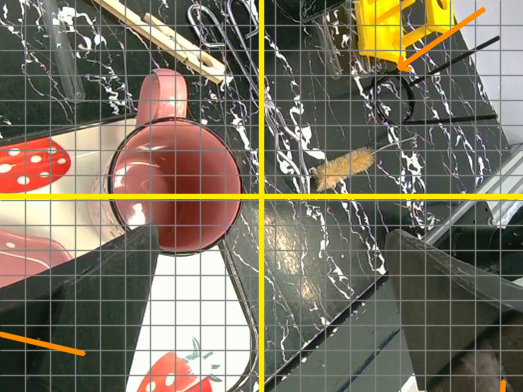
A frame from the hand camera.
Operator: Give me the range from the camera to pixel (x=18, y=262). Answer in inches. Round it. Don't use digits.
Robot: eleven inches
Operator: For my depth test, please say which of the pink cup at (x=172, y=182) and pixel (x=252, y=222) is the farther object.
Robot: pixel (x=252, y=222)
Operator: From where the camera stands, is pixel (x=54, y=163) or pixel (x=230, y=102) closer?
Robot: pixel (x=54, y=163)
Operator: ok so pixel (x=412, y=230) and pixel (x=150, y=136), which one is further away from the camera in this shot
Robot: pixel (x=412, y=230)
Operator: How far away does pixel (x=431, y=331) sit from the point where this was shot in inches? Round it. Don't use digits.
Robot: four inches
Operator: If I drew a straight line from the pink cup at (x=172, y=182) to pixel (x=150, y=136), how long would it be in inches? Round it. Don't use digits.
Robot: four inches
